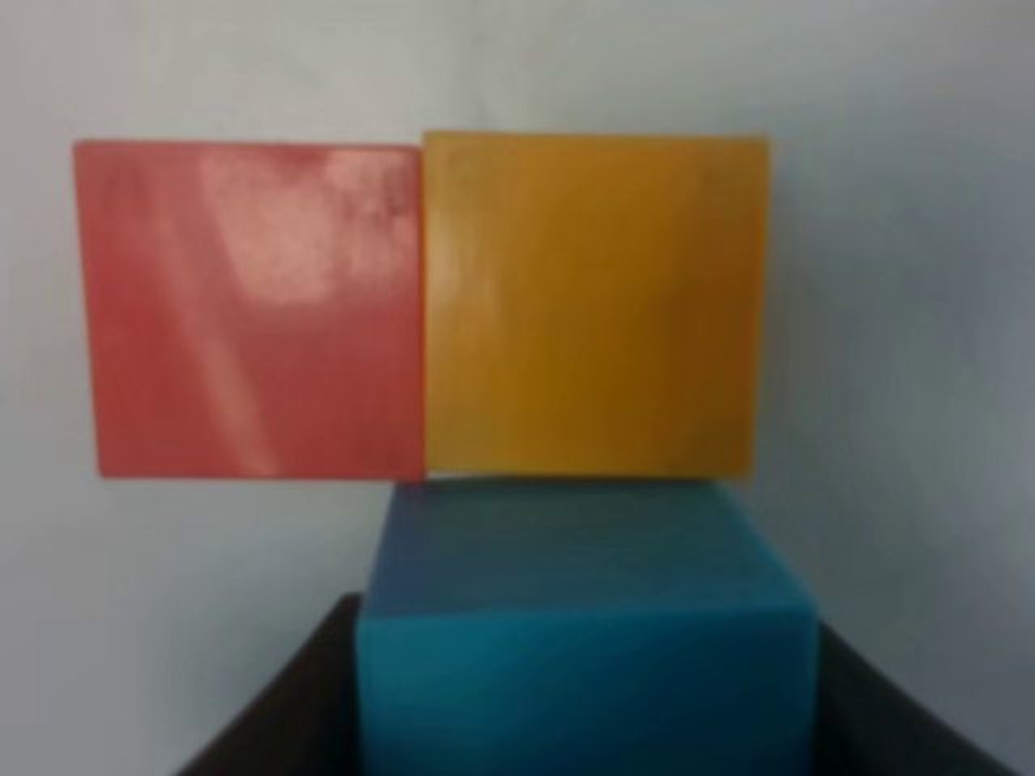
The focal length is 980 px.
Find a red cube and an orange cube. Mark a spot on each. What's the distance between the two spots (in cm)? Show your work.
Red cube: pixel (256, 307), depth: about 12.3 cm
Orange cube: pixel (595, 304), depth: about 12.1 cm
Gap in the image plane: about 4.2 cm
Depth gap = 12.3 - 12.1 = 0.2 cm
Straight-line distance = sqrt(gap in the image plane^2 + depth gap^2) = sqrt(4.2^2 + 0.2^2) = 4.2 cm
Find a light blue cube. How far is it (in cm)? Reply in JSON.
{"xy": [582, 624], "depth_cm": 10.1}
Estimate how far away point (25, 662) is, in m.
0.167
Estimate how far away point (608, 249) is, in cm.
12.0
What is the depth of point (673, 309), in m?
0.122
